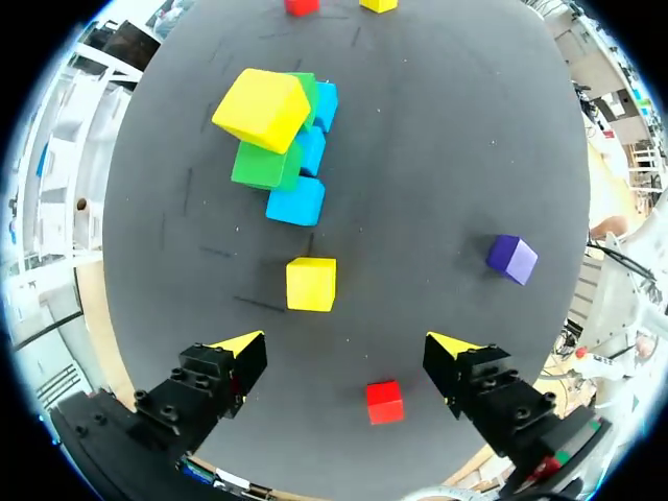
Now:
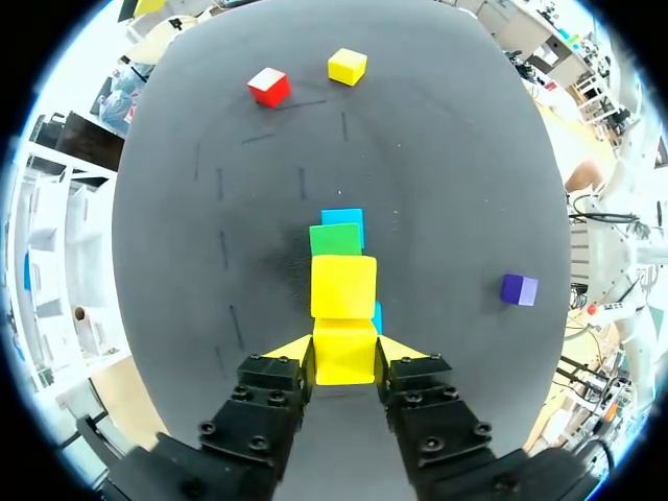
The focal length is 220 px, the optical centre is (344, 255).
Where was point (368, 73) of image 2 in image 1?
[402, 10]
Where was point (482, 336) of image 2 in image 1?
[448, 300]
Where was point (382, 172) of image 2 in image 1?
[378, 76]
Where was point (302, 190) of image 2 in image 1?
hidden
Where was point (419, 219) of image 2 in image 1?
[404, 126]
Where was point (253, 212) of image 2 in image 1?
hidden
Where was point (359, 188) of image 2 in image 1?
[349, 83]
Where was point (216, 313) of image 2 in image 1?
[176, 175]
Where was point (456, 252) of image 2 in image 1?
[441, 177]
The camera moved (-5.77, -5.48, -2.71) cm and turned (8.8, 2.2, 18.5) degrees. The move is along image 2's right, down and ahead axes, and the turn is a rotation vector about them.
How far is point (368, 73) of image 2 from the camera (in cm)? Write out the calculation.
Same point in image 1: (402, 10)
Lens distortion: too large to triangulate
Estimated depth: about 18.9 cm
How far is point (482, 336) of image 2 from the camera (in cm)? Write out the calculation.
Same point in image 1: (448, 300)
Lens distortion: too large to triangulate
Estimated depth: about 19.6 cm
